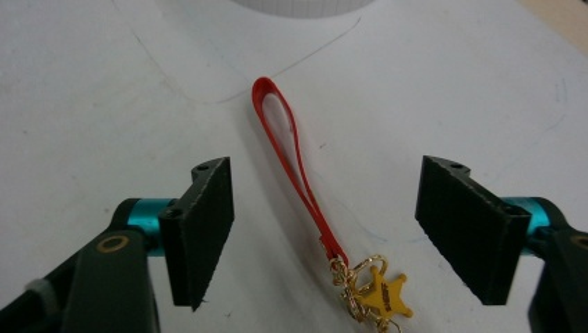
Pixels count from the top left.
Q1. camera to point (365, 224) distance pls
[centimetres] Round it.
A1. 16

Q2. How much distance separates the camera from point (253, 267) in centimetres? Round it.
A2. 15

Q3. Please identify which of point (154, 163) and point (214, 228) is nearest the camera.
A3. point (214, 228)

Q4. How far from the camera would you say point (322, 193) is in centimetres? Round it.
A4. 16

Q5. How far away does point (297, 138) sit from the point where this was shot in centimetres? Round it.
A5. 17

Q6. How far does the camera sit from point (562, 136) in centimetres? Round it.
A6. 19

